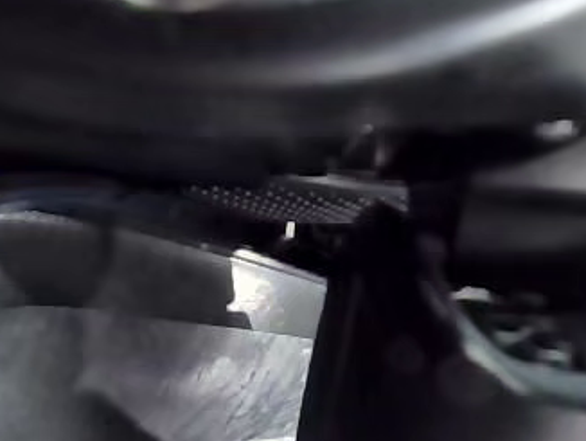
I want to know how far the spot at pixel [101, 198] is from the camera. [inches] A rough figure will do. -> 3 inches.
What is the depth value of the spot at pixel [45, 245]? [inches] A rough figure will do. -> 3 inches.
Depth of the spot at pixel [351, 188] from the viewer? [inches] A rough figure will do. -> 3 inches.
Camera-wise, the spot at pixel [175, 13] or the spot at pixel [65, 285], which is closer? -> The spot at pixel [175, 13].
